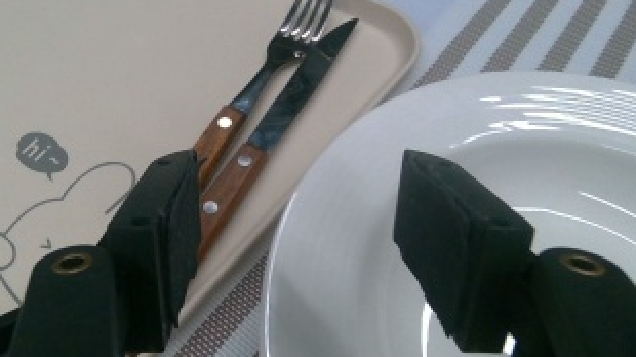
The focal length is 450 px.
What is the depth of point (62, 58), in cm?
25.1
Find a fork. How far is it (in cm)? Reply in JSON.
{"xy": [298, 33], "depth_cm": 24.8}
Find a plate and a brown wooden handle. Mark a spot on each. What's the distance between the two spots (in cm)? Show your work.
Plate: at (579, 144), depth ≈ 17.5 cm
Brown wooden handle: at (224, 197), depth ≈ 18.5 cm
Offset in the image plane ≈ 14.2 cm
Depth offset = 18.5 − 17.5 = 1.0 cm
Straight-line distance = √(offset in the image plane² + depth offset²) = √(14.2² + 1.0²) = 14.2 cm
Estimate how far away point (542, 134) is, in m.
0.176
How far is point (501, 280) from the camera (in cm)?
7.2
